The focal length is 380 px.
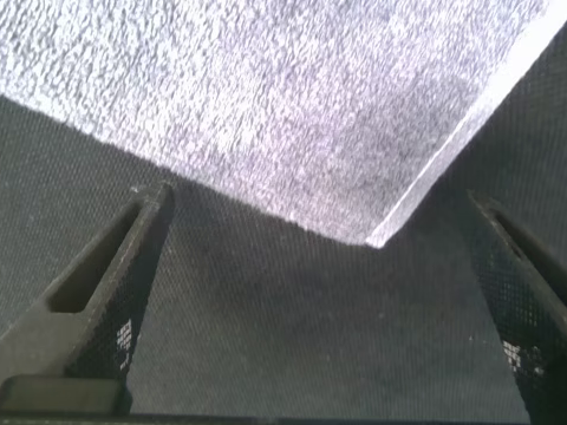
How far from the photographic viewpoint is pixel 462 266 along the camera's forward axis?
0.145 metres

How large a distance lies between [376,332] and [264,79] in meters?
0.113

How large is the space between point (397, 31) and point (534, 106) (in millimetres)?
50

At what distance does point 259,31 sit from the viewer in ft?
0.341

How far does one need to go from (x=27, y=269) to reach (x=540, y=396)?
0.174 meters

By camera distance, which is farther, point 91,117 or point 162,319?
point 162,319

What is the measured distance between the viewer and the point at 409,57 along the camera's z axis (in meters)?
0.107

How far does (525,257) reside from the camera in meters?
0.095

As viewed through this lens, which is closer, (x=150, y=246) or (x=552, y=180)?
(x=150, y=246)

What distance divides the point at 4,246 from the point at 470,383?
209mm

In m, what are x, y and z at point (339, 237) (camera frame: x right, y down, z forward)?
(0.020, 0.009, 0.138)

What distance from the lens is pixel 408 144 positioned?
120mm

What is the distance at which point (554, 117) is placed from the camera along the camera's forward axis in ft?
0.386

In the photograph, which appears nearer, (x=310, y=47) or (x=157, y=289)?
(x=310, y=47)

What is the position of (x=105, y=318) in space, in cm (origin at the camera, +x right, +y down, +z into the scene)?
(-3.7, 2.2, 7.9)

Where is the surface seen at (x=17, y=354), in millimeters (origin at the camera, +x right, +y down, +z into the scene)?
(-48, 26, 68)

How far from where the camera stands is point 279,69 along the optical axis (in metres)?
0.109

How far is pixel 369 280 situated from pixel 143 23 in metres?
0.115

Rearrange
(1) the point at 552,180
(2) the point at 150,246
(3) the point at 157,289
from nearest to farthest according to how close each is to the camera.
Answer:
(2) the point at 150,246, (1) the point at 552,180, (3) the point at 157,289

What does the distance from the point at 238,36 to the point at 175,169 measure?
46 millimetres

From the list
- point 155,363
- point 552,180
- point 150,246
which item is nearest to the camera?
point 150,246

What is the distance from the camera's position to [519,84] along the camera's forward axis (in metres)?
0.113

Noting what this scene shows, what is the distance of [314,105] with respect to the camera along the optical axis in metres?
0.114
